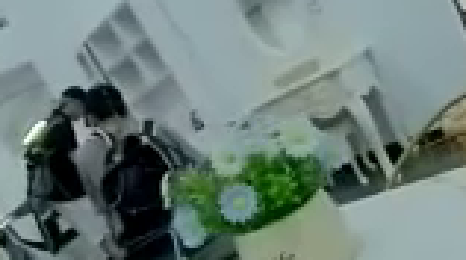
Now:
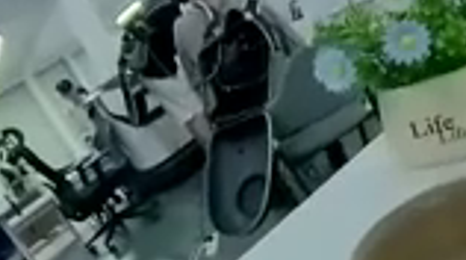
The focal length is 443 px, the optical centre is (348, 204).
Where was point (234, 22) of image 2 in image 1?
[132, 147]
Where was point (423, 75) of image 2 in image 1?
[262, 223]
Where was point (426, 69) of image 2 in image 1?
[261, 220]
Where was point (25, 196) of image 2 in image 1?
out of view
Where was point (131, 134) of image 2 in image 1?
[46, 259]
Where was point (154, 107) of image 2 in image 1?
[66, 230]
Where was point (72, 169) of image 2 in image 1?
out of view
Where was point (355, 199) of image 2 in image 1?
out of view
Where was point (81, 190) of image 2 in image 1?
out of view
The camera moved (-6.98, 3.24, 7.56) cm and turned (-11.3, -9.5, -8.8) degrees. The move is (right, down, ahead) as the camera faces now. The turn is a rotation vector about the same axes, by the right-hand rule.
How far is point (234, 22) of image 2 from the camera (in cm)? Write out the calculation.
Same point in image 1: (132, 147)
Lens distortion: too large to triangulate
Depth ~ 153.6 cm
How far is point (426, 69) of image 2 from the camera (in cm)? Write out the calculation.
Same point in image 1: (261, 220)
Lens distortion: small
Corrected for the turn = (261, 220) rotated by (11.3, 9.5, 8.8) degrees = (340, 125)
Parallax in x = 340 - 426 = -86 px
Pixels from centre = 340 - 348 = -8 px
Depth = (focal length * move right - pixels from centre * move ahead) / parallax = (443 * (-6.98) - (-8) * 7.56) / (-86) = (-3092.14 - (-60.48)) / (-86) = -3031.66 / (-86) = 35.3 cm
